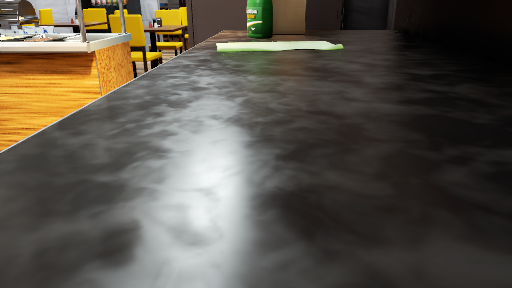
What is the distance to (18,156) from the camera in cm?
25.5

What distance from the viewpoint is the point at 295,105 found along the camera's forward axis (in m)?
0.37

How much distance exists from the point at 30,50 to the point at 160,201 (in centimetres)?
262.1

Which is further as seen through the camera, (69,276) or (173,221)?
(173,221)

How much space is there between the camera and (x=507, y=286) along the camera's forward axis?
13.7 centimetres

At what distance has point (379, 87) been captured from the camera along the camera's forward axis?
434mm

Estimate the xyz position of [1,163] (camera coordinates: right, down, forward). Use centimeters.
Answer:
(-16.2, 1.2, 24.4)

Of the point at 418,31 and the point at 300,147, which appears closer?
the point at 300,147

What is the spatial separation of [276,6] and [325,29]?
27.2cm

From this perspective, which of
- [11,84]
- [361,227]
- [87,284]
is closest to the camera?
[87,284]

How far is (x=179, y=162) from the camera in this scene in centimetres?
24.3

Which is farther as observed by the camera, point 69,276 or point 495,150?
point 495,150

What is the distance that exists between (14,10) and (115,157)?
5405 millimetres

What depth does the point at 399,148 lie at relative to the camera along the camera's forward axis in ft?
0.86

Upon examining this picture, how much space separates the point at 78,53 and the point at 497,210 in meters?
2.66

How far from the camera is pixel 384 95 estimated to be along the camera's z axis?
400 millimetres

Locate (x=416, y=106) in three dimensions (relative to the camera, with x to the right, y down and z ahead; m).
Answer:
(0.150, -0.035, 0.359)

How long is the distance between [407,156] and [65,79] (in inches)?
105.42

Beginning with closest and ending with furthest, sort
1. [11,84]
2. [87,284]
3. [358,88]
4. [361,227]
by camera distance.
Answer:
[87,284], [361,227], [358,88], [11,84]

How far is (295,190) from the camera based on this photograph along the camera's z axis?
20.7 cm

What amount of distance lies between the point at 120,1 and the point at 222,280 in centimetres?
310.0

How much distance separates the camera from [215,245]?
162 mm

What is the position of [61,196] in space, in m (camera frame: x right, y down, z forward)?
(-0.103, 0.028, 0.203)
